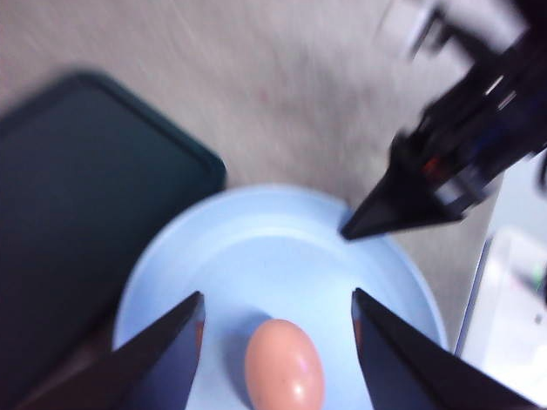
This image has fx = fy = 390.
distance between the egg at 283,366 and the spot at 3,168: 10 in
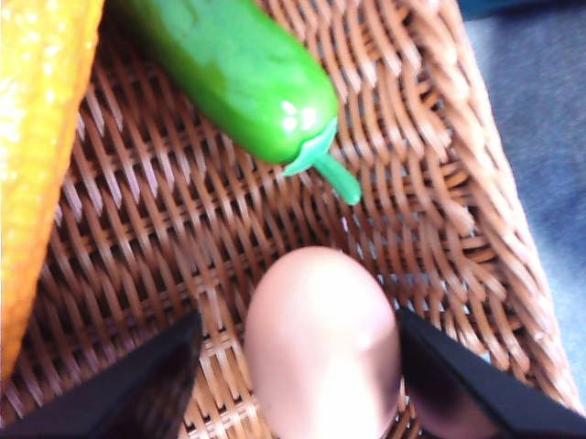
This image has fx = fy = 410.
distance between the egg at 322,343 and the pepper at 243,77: 3 in
